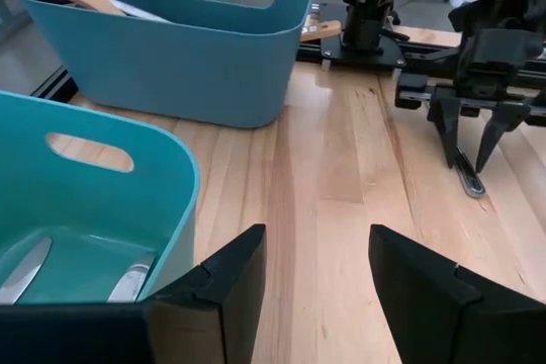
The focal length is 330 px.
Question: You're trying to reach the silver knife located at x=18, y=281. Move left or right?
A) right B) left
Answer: B) left

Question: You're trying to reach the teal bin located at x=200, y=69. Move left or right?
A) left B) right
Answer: A) left

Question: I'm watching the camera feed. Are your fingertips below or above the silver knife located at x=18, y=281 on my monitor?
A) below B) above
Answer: B) above

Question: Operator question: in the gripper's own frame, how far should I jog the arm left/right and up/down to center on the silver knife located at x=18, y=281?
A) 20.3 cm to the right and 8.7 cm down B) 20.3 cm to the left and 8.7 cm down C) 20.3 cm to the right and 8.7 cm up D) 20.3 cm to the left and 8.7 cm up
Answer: B) 20.3 cm to the left and 8.7 cm down

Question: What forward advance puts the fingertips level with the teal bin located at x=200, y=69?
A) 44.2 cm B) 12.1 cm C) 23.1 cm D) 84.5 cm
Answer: C) 23.1 cm

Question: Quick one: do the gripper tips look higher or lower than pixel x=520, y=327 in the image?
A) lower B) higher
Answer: B) higher

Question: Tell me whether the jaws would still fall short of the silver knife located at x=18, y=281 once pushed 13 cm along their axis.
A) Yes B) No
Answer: B) No

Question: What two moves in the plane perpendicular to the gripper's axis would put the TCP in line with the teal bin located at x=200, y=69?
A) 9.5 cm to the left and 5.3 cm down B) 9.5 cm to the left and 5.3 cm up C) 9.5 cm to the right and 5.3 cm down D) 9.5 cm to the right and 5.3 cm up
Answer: B) 9.5 cm to the left and 5.3 cm up

